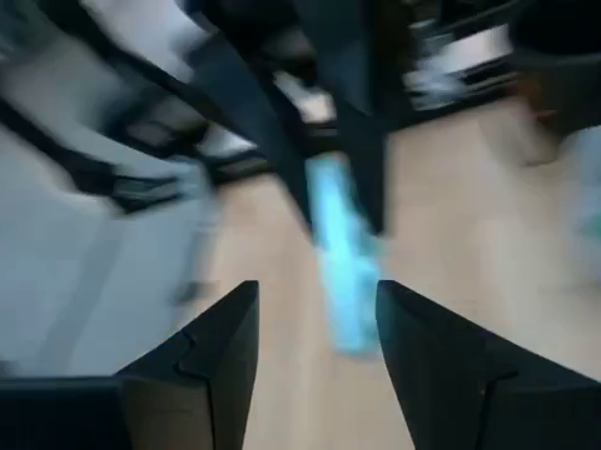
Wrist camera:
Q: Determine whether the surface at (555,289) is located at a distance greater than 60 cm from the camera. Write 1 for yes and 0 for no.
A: 0
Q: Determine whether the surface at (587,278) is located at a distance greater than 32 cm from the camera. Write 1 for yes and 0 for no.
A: 1
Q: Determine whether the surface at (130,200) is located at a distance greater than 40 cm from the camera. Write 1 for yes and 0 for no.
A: 1
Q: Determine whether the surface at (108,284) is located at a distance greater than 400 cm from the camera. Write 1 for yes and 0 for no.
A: 0
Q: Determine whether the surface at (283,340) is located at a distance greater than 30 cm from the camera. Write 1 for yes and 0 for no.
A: 1
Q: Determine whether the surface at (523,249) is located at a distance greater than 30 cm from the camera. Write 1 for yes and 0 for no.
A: 1
